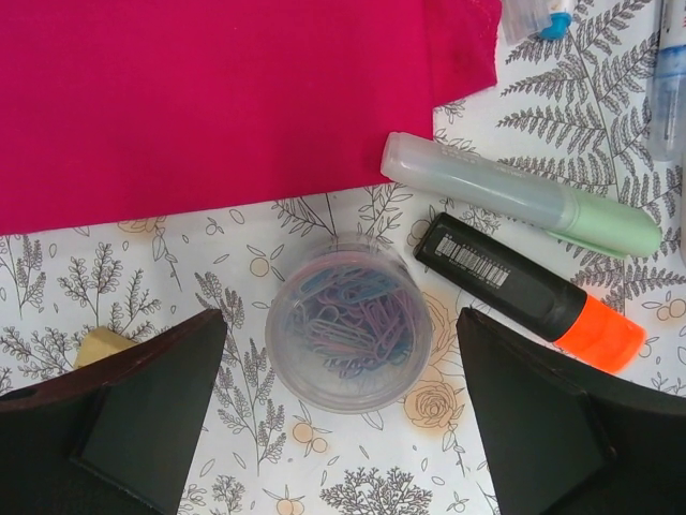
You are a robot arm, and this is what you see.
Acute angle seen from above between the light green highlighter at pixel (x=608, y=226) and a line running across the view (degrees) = 17
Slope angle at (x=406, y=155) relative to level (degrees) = 28
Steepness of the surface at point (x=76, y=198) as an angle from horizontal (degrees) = 2
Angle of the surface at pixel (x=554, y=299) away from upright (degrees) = 78
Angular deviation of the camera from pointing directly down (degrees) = 12
